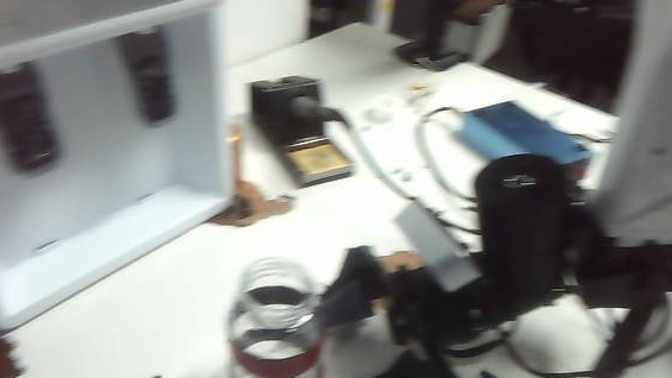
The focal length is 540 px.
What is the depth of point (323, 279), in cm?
50.3
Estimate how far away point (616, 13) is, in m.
1.38
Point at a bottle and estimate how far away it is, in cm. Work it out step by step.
Position in the image: (274, 323)
Edges: (231, 347), (322, 344)
Size in the image = √((322 - 231)² + (347 - 344)²) = 91 px
True size ≈ 5.7 cm
Distance from the camera = focal length × true size / size in the image = 540 × 5.7 / 91 = 33.8 cm
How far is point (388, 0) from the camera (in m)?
1.30
